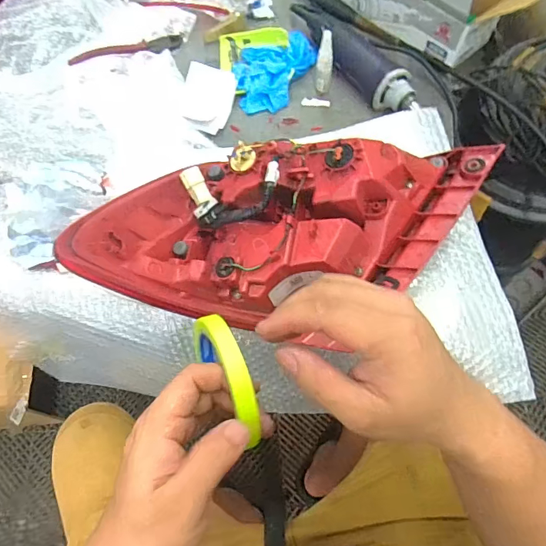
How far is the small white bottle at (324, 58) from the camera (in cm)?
64.0
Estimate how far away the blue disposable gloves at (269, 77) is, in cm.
68.7
